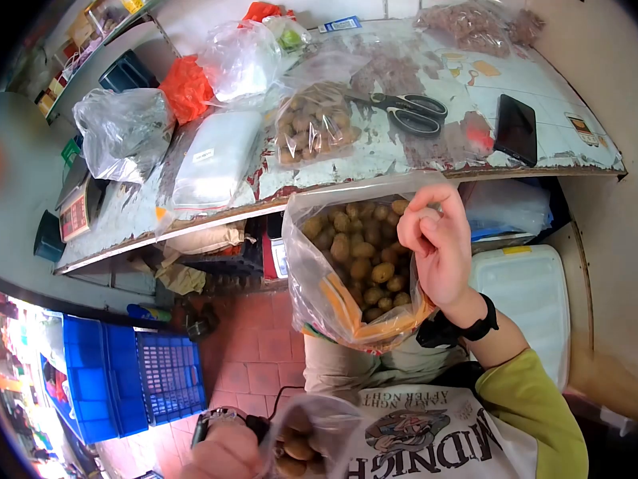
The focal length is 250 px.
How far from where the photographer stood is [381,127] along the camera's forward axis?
331 millimetres

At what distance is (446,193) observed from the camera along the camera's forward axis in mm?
182

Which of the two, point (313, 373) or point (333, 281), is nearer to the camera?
point (333, 281)

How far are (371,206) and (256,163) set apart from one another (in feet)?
0.608

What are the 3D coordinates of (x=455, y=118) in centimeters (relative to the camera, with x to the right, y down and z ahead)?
(21.2, -19.6, 31.0)

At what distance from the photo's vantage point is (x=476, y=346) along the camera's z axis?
0.895 ft

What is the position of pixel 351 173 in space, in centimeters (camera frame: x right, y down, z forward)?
(4.2, -8.7, 31.2)

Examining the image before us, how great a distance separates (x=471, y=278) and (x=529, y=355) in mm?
415

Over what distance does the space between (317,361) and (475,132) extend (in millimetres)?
500

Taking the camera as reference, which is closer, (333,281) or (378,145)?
(333,281)

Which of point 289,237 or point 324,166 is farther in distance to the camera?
point 324,166

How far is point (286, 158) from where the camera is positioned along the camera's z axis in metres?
0.307

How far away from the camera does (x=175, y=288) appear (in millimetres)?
1050

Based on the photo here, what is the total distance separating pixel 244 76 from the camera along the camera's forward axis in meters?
0.403

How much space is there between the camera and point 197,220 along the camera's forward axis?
1.140ft

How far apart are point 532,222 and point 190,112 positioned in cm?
92.6

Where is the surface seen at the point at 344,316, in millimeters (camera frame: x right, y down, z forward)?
(26, 81, 248)

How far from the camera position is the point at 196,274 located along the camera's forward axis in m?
1.078

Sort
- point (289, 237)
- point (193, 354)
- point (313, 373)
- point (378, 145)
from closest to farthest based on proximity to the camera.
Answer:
point (289, 237) → point (378, 145) → point (313, 373) → point (193, 354)

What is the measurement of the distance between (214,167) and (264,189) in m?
0.091

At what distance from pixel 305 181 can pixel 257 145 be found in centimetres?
11.6

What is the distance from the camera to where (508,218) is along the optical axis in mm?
545

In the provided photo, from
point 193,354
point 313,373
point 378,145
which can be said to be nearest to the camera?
point 378,145
